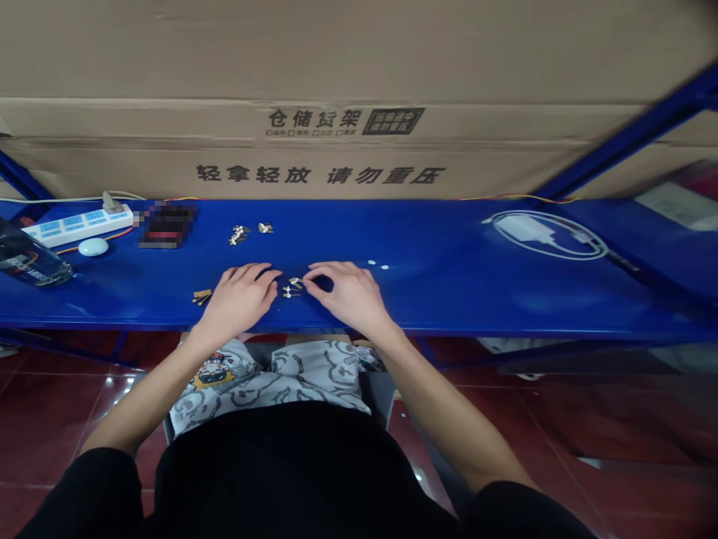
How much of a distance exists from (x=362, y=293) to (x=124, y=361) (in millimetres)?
1023

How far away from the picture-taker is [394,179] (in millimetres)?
577

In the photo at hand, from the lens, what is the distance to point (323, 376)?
0.50m

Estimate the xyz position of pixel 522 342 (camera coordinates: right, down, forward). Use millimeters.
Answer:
(594, 391, 1347)

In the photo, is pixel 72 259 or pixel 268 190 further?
pixel 268 190

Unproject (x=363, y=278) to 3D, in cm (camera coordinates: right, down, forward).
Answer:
(0.5, 1.6, 35.2)

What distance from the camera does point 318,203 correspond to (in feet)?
1.97

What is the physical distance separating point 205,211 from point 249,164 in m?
0.16

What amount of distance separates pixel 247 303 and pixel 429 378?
24.4 cm

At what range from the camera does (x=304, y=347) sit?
0.55 metres

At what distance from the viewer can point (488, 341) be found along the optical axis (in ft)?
4.66

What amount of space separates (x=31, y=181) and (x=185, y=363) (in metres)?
0.60

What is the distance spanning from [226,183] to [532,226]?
60.1 cm

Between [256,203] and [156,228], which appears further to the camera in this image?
[256,203]

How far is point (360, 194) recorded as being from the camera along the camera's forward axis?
602 mm

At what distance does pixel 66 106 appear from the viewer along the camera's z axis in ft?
0.69

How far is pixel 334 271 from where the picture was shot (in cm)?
35.2

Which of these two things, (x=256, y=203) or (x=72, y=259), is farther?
(x=256, y=203)

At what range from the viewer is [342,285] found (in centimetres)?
33.4

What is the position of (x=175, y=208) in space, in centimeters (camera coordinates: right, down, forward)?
(-34.6, -16.8, 38.4)

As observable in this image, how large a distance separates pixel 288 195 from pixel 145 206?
33.2 cm
